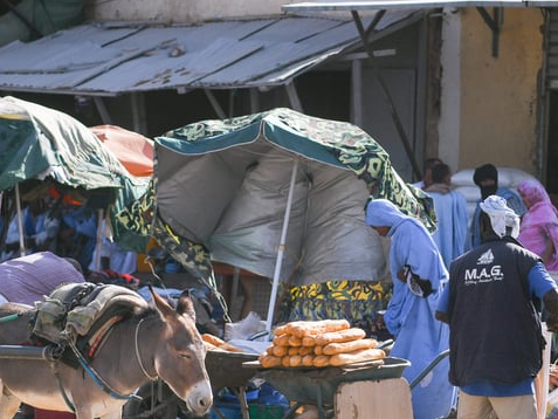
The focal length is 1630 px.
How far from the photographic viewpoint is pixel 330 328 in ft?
35.1

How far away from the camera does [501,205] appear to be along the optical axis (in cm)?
930

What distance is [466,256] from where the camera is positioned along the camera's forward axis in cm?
918

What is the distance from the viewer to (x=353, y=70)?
690 inches

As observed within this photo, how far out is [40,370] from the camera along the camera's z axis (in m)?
9.38

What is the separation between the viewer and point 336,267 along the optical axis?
13.6 metres

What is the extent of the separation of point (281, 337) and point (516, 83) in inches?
278

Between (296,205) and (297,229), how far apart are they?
0.22 m

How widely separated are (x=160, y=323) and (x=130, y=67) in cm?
933

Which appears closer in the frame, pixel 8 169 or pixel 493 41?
pixel 8 169

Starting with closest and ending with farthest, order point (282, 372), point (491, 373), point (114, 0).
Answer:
1. point (491, 373)
2. point (282, 372)
3. point (114, 0)

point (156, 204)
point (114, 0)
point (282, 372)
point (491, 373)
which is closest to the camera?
point (491, 373)

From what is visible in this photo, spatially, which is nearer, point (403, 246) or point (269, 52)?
point (403, 246)

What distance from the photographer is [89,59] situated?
18642mm

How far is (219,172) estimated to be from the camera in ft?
45.8

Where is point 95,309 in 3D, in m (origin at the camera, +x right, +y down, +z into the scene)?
(-1.00, 0.55, 8.90)

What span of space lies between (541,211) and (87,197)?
417cm

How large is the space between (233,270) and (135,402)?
9.98 feet

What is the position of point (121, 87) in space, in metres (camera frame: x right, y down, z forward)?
(-1.67, -1.29, 17.32)

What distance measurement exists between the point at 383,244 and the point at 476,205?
1.99 m

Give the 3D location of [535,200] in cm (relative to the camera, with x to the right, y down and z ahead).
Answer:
(229, -8, 1458)

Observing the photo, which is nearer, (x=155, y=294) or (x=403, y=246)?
(x=155, y=294)

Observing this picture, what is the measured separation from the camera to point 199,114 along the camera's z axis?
19.3m
